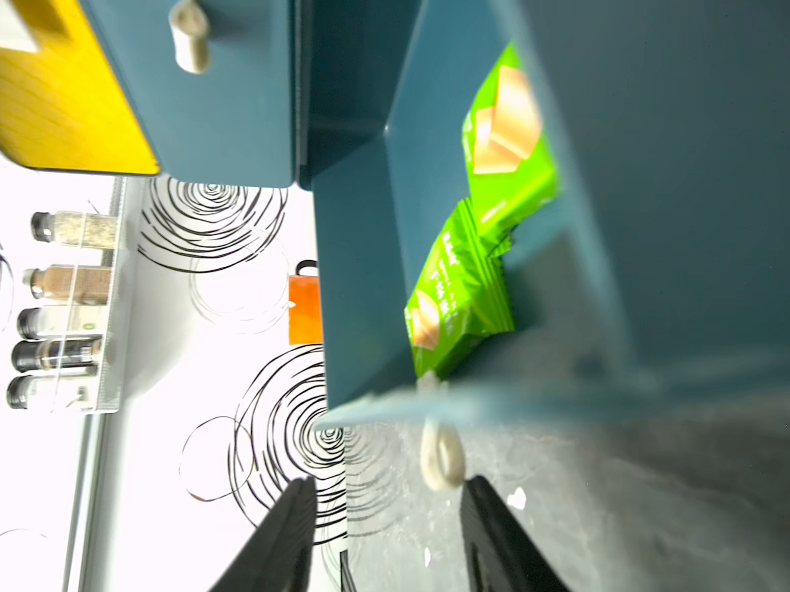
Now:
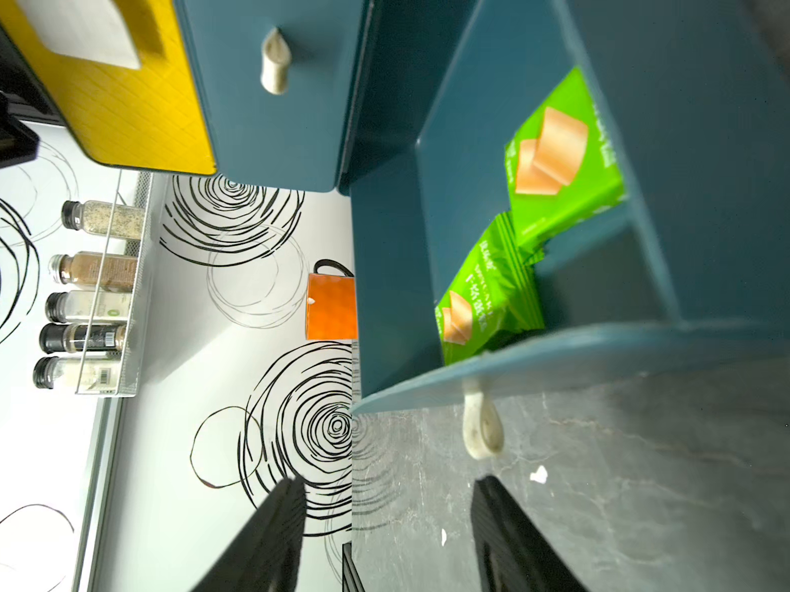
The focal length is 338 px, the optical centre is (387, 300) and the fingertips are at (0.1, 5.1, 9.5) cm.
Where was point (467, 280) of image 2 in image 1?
[432, 277]
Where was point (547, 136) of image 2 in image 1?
[503, 101]
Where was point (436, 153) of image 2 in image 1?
[404, 138]
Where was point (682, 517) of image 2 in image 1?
[679, 568]
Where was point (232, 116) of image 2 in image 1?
[164, 105]
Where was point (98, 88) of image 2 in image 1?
[3, 80]
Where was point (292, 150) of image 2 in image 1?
[240, 143]
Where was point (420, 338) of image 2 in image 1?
[394, 341]
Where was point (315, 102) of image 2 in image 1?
[252, 84]
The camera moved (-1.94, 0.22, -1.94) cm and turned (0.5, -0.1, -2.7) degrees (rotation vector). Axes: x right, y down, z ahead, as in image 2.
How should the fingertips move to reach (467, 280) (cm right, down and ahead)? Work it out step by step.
Match in image 1: (432, 277)
Lens distortion: small
With the camera's turn undone = (432, 277) rotated by (-0.5, 0.1, 2.7) degrees = (434, 282)
Parallax in x = 434 - 467 = -33 px
Pixels from centre = 434 - 387 = 47 px
Depth = (focal length * move right - pixels from centre * move ahead) / parallax = (338 * (-1.94) - 47 * (-1.94)) / (-33) = (-655.72 - (-91.18)) / (-33) = -564.54 / (-33) = 17.1 cm
Right of the camera = (x - centre x) * depth / focal length = (467 - 387) * 17.1 / 338 = 4.0 cm
Down from the camera = (y - centre y) * depth / focal length = (280 - 300) * 17.1 / 338 = -1.0 cm
From the fingertips = (right, down, depth) - fingertips = (4.0, -1.0, 17.1) - (0.1, 5.1, 9.5) = (3.9, -6.1, 7.6) cm
Is that point where the fingertips would close? no
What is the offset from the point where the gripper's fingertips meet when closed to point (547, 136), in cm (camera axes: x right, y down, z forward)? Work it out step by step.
Match in image 1: (503, 101)
Lens distortion: small
With the camera's turn undone = (503, 101) rotated by (-0.5, 0.1, 2.7) degrees = (512, 110)
Parallax in x = 512 - 547 = -35 px
Pixels from centre = 512 - 387 = 125 px
Depth = (focal length * move right - pixels from centre * move ahead) / parallax = (338 * (-1.94) - 125 * (-1.94)) / (-35) = (-655.72 - (-242.5)) / (-35) = -413.22 / (-35) = 11.8 cm
Right of the camera ≈ 5.6 cm
Down from the camera ≈ -5.3 cm
From the fingertips = (right, down, depth) - fingertips = (5.6, -5.3, 11.8) - (0.1, 5.1, 9.5) = (5.5, -10.4, 2.3) cm
Is that point where the fingertips would close? no
